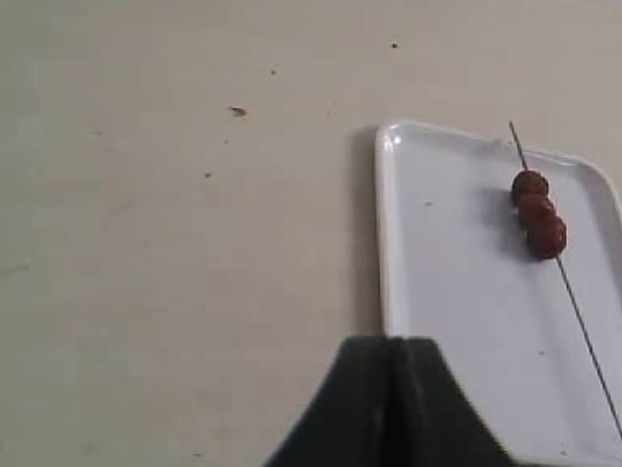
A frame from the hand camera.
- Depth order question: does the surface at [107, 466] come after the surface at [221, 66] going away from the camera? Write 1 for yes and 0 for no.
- 0
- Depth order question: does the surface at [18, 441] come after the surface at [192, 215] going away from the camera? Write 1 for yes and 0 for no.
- 0
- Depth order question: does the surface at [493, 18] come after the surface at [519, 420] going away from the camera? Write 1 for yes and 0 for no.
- 1
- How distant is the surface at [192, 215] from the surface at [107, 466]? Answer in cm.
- The real-world distance between the surface at [107, 466] and the surface at [192, 215] is approximately 16 cm.
